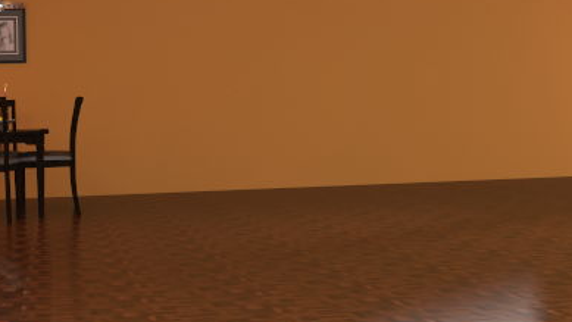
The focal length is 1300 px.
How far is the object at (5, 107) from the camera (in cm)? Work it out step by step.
Edge pixels: (4, 83), (6, 130)
True span ≈ 32.0 cm
Span in pixels = √((6 - 4)² + (130 - 83)²) = 47 px
Distance from the camera = focal length · true span / span in pixels = 1300 · 32.0 / 47 = 885.1 cm
